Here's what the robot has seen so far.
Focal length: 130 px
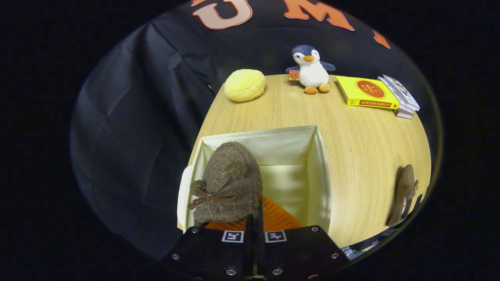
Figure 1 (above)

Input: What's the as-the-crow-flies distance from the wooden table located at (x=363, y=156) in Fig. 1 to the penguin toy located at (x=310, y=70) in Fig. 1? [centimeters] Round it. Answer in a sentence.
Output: The distance separating the wooden table located at (x=363, y=156) in Fig. 1 and the penguin toy located at (x=310, y=70) in Fig. 1 is roughly 38 cm.
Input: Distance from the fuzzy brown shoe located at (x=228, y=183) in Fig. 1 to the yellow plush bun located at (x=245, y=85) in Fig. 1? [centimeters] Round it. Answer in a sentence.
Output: distance from the yellow plush bun located at (x=245, y=85) in Fig. 1 to the fuzzy brown shoe located at (x=228, y=183) in Fig. 1 is roughly 41 cm
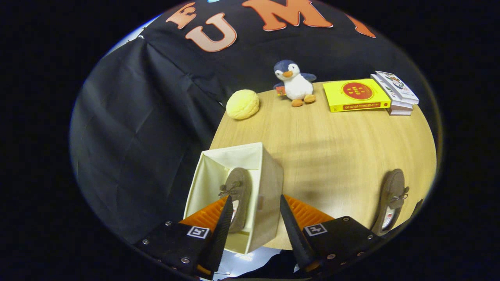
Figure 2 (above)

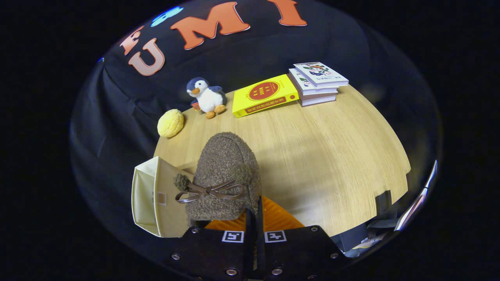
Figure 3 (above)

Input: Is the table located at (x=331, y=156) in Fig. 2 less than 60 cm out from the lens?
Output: Yes.
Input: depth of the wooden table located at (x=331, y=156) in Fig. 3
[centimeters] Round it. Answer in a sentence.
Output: Measured from the camera, the wooden table located at (x=331, y=156) in Fig. 3 is 31 cm away.
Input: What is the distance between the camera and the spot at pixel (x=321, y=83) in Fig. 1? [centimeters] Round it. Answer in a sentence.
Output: As far as I can tell, the spot at pixel (x=321, y=83) in Fig. 1 is 38 cm from the camera.
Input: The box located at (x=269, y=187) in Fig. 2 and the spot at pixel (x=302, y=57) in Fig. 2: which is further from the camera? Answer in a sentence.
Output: Given the box located at (x=269, y=187) in Fig. 2 and the spot at pixel (x=302, y=57) in Fig. 2, the farther one from the lens is the spot at pixel (x=302, y=57) in Fig. 2.
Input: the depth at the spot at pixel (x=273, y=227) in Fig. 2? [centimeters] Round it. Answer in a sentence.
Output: The depth of the spot at pixel (x=273, y=227) in Fig. 2 is 26 cm.
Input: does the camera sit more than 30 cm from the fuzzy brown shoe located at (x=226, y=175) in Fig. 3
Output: No.
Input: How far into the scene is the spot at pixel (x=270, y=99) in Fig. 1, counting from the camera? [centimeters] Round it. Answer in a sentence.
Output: The spot at pixel (x=270, y=99) in Fig. 1 has a depth from the camera of 47 cm.
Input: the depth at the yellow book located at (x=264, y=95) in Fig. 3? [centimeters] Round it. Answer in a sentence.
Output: The yellow book located at (x=264, y=95) in Fig. 3 is at a depth of 46 cm.
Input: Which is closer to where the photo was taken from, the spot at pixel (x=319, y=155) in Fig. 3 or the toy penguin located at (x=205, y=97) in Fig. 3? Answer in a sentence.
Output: Of the spot at pixel (x=319, y=155) in Fig. 3 and the toy penguin located at (x=205, y=97) in Fig. 3, nearest the camera position is the spot at pixel (x=319, y=155) in Fig. 3.
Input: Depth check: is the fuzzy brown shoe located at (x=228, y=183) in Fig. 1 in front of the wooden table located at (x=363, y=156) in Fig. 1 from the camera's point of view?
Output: Yes.
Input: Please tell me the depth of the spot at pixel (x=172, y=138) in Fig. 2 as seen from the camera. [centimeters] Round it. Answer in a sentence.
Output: As far as I can tell, the spot at pixel (x=172, y=138) in Fig. 2 is 77 cm from the camera.
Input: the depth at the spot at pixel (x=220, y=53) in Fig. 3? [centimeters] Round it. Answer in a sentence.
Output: The z-distance from the camera to the spot at pixel (x=220, y=53) in Fig. 3 is 47 cm.
